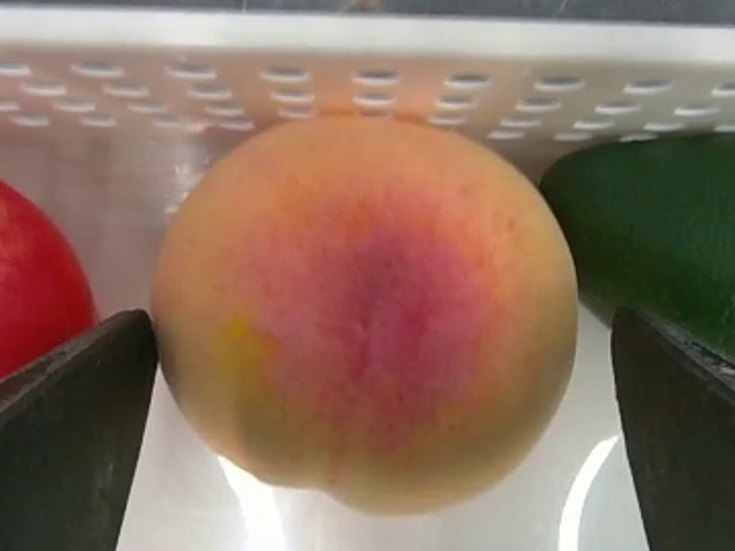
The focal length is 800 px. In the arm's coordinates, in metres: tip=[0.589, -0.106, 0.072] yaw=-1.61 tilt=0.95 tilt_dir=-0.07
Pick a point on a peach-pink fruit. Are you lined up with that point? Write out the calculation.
Peach-pink fruit: pixel (368, 315)
Where the gripper would land if it went straight down: (379, 325)
Offset right in the picture ≈ -0.003 m
Offset up in the picture ≈ 0.003 m
Picture right, in the arm's axes = (cos(yaw), sin(yaw)) = (cos(-1.61), sin(-1.61)) = (-0.039, -0.999)
Picture up, in the arm's axes = (-sin(yaw), cos(yaw)) = (0.999, -0.039)
Move = offset right × picture right + offset up × picture up = -0.003 × (-0.039, -0.999) + 0.003 × (0.999, -0.039) = (0.003, 0.003) m
Goal = tip + move = (0.589, -0.106) + (0.003, 0.003) = (0.592, -0.103) m
Length of the move = √(0.003² + 0.003²) = 0.004 m
Lined up (within 0.02 m)? 0.004 < 0.02, so yes
